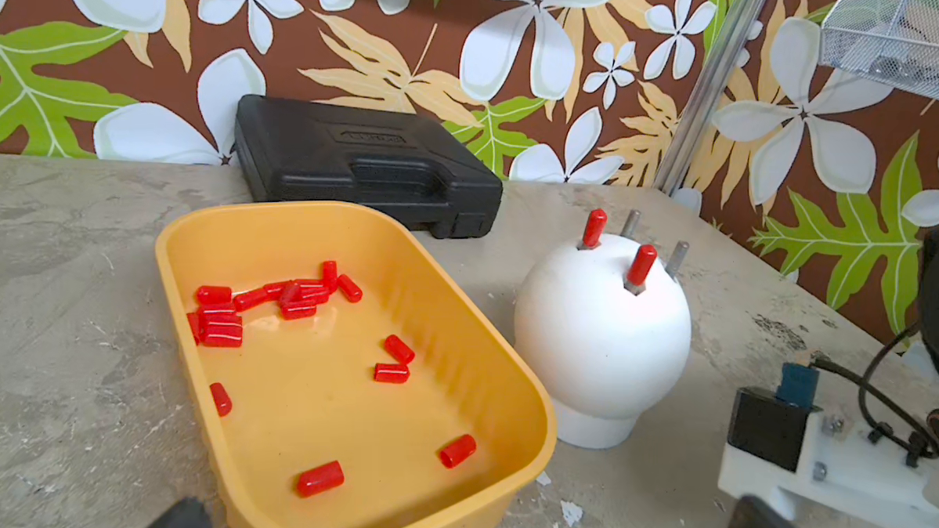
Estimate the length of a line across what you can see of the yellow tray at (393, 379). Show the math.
True span ≈ 16.2 cm
Opposite edges: (204, 432), (510, 347)
Span in the image = √((510 − 204)² + (432 − 347)²) = 318 px
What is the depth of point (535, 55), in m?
0.708
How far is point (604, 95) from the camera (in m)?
0.803
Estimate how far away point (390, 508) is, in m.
0.274
